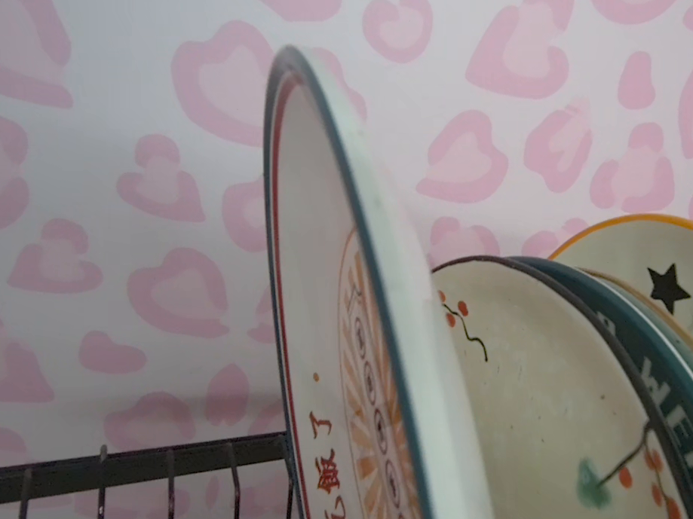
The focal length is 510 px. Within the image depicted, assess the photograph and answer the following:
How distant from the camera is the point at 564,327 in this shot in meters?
0.139

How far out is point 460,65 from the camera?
0.312 metres

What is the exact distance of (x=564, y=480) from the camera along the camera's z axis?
14.4 cm

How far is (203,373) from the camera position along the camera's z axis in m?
0.402

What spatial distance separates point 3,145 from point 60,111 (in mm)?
33

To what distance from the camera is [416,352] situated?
0.065 m

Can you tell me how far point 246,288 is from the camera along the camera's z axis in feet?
1.223

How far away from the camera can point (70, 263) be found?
35.7 centimetres

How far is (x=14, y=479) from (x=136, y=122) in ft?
0.571

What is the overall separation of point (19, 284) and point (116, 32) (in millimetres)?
153

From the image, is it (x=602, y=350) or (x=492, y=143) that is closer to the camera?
(x=602, y=350)

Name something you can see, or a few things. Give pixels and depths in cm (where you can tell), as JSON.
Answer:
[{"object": "cream branch plate", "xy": [554, 413], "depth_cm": 14.8}, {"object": "navy-rimmed plate", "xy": [683, 439]}, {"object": "orange-sunburst plate", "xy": [333, 304]}]

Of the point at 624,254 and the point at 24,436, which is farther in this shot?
the point at 24,436

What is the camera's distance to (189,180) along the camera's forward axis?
1.109 ft

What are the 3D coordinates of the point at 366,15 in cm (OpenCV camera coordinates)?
(1.5, -13.0, 30.0)

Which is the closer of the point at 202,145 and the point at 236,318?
the point at 202,145

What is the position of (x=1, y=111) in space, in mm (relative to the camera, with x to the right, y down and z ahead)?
(-165, -69, 317)

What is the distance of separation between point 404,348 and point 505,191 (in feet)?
1.017
